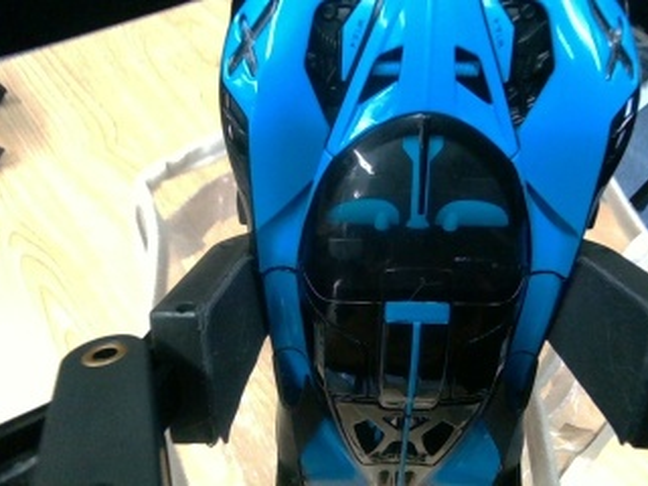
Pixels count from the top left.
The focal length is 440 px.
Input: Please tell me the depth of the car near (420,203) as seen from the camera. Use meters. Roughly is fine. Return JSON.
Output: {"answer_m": 0.07}
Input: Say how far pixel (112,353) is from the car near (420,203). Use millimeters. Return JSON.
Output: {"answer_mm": 54}
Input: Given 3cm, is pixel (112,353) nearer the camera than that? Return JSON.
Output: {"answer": false}
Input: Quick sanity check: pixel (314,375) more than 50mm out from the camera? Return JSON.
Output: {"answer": true}
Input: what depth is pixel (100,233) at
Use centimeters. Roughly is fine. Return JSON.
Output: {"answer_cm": 41}
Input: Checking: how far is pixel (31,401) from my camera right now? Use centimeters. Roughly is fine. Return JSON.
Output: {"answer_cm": 33}
